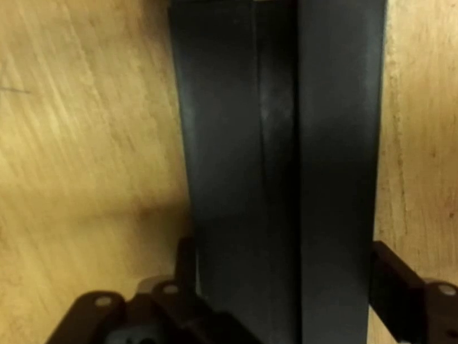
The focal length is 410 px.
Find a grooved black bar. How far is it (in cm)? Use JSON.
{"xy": [340, 22], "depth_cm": 12.5}
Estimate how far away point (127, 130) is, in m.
0.148
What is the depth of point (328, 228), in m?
0.149
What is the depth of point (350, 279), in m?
0.156
